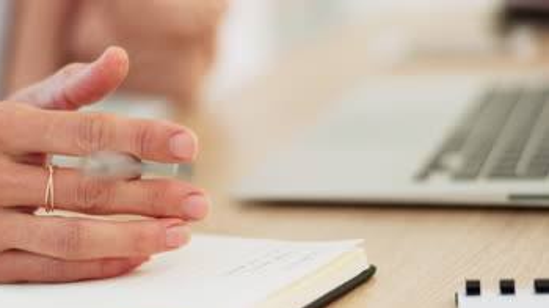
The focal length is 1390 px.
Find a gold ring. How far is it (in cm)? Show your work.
Position in the image: (49, 190)
Endpoints: (49, 212), (50, 164)
Apparent span = sqrt((50 - 49)^2 + (212 - 164)^2) = 48 px
Physical span ≈ 1.9 cm
Distance from the camera = focal length * physical span / apparent span = 1390 * 1.9 / 48 = 55.0 cm
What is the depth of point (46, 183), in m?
0.543
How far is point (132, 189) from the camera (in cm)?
54.6
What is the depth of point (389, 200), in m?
0.668
